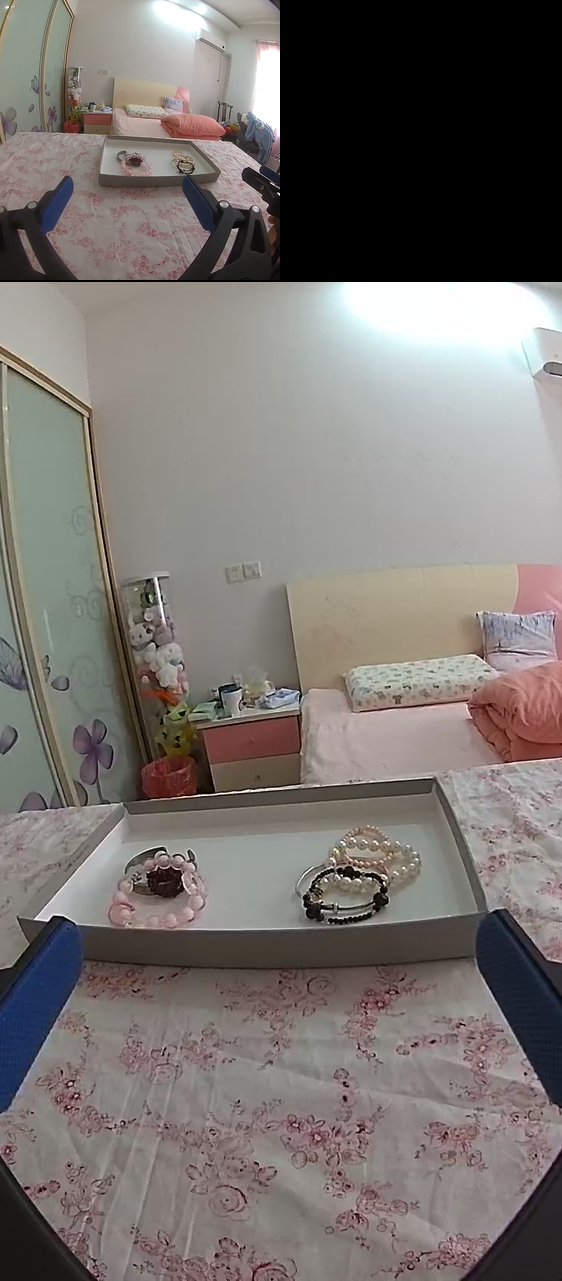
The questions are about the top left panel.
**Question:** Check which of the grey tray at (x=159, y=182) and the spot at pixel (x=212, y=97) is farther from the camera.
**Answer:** The spot at pixel (x=212, y=97).

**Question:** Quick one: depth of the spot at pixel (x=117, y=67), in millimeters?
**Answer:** ~2017 mm.

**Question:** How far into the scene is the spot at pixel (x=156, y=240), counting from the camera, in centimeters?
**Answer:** ~16.8 cm.

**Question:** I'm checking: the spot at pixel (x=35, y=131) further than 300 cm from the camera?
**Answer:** No.

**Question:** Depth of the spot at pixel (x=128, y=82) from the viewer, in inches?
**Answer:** ~83.2 in.

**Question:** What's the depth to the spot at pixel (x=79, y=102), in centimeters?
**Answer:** ~195.7 cm.

